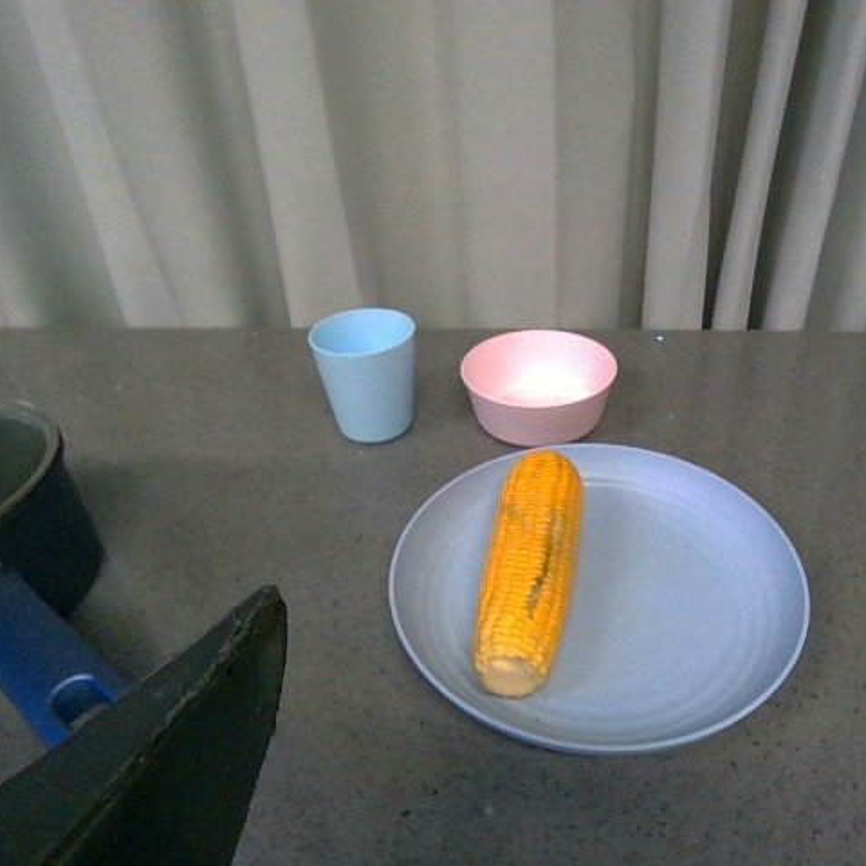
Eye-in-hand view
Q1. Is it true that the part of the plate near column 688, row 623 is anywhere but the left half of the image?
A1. yes

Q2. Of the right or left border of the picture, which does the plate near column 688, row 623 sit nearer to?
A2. right

